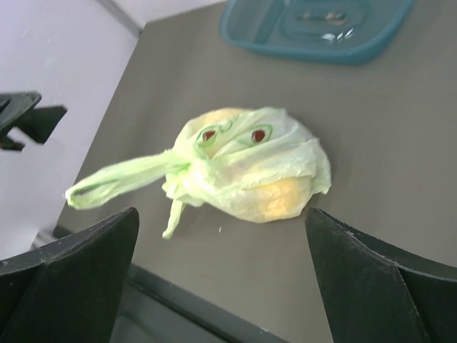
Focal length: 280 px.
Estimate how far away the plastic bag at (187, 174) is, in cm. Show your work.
Real size ≈ 34.4 cm
Edge pixels: (65, 194), (324, 152)
Apparent size = sqrt((324 - 65)^2 + (194 - 152)^2) = 262 px
Depth = focal length * real size / apparent size = 280 * 34.4 / 262 = 36.8 cm
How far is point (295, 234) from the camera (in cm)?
42.9
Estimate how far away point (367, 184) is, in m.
0.400
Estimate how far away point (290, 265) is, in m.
0.417
